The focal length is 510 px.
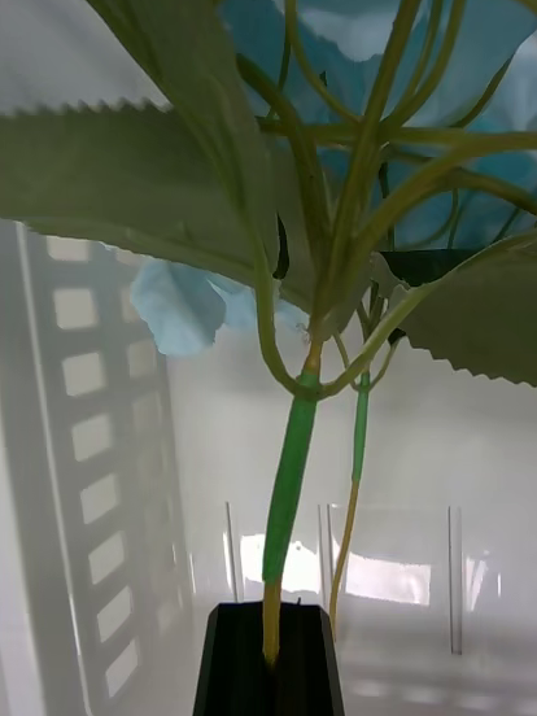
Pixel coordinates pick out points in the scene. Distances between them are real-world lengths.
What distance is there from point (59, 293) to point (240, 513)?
138 mm

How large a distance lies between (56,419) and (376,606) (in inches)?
6.83

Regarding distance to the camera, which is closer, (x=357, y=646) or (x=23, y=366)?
(x=23, y=366)

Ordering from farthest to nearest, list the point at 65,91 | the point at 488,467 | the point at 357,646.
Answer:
the point at 357,646
the point at 488,467
the point at 65,91

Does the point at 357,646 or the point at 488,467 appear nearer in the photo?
the point at 488,467

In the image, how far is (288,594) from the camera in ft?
0.83

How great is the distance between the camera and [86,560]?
19.1 centimetres

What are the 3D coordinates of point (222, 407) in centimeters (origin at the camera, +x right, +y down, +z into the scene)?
(-2.2, 2.4, 24.9)

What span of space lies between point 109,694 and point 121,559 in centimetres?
5.2

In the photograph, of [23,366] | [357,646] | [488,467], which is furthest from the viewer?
[357,646]

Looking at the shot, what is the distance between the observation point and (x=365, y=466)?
0.773ft

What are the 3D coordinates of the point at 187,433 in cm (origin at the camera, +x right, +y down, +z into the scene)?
(-4.0, 3.8, 25.4)

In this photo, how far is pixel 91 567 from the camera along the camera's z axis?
19.3 centimetres

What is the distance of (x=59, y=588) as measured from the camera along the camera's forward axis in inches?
6.98

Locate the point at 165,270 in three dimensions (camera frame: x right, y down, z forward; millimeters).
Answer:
(-36, -31, 180)

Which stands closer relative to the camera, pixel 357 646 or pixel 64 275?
pixel 64 275

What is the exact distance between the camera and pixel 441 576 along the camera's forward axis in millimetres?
234

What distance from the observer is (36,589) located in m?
0.17

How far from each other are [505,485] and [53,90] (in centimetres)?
24.3

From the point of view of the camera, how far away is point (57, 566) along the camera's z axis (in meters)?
0.18

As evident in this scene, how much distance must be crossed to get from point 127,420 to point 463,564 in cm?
16.5

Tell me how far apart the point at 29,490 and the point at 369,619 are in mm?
172

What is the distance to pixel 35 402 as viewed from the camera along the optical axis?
0.17 meters
